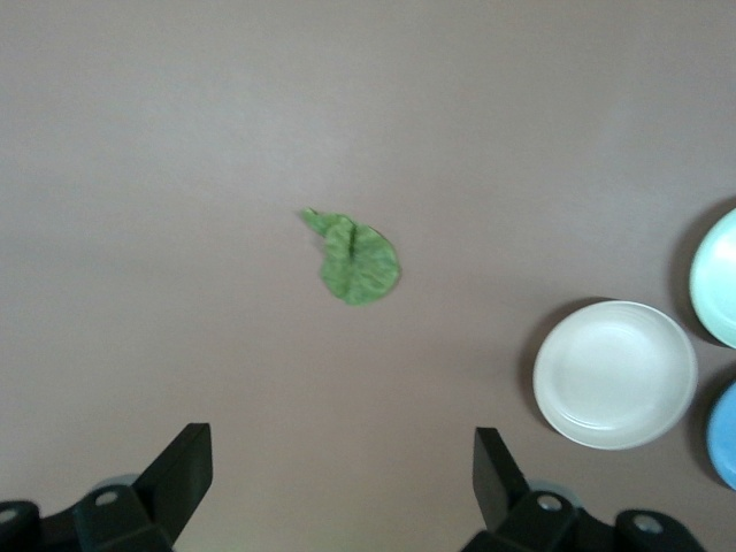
In the approach direction, what's the distance between the fingertips and the lettuce @ x=354, y=258?
a: 42 cm
b: 25 cm
c: 72 cm
d: 14 cm
Answer:
a
vertical offset, wrist-cam image, gripper line to the lettuce @ x=354, y=258
a: up: 6 cm
b: down: 6 cm
Answer:
a
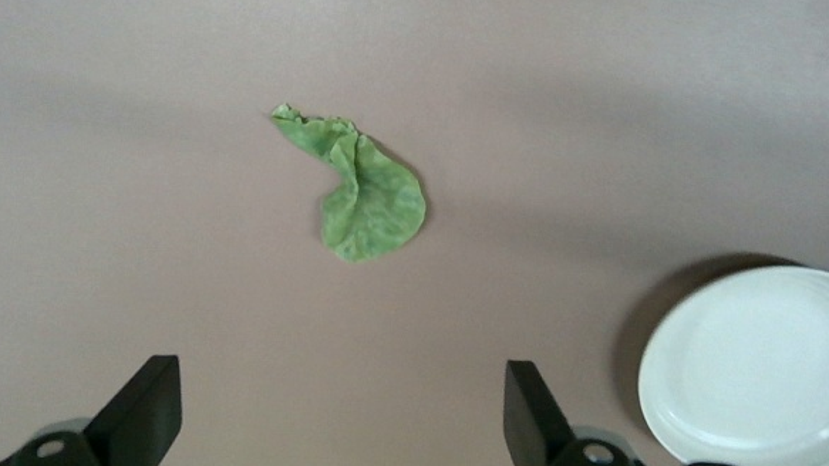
In the approach direction, what's the distance between the fingertips and the beige plate @ x=751, y=372?
a: 18 cm
b: 28 cm
Answer:
b
vertical offset, wrist-cam image, gripper line to the leaf @ x=363, y=199
a: up: 2 cm
b: down: 2 cm
Answer:
a
